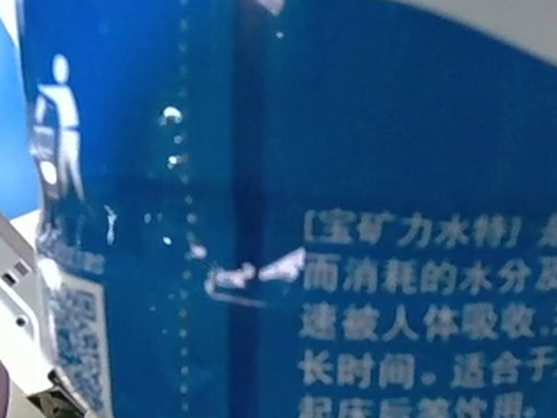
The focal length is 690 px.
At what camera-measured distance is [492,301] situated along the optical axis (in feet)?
0.182

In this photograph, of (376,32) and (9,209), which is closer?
(376,32)

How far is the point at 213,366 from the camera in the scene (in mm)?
60

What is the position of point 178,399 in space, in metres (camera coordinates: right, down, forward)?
(-0.009, 0.017, 0.062)

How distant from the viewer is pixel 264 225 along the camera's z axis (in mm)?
57

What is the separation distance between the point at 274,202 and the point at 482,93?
18 mm

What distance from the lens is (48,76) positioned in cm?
6.5

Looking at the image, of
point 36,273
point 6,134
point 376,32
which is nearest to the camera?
point 376,32

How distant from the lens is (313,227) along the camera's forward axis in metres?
0.056

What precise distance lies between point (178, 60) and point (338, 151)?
0.050 ft

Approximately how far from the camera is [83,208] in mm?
66

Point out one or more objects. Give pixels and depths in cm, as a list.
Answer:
- blue label (376, 172): 5.5 cm

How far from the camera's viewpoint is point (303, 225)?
56 millimetres

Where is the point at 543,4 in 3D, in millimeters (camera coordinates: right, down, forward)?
(20, -15, 53)

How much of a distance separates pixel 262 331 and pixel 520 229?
0.023 m

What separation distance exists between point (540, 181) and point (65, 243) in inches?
1.72

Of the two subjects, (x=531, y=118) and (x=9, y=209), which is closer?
(x=531, y=118)

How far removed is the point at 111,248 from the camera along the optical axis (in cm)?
6.4
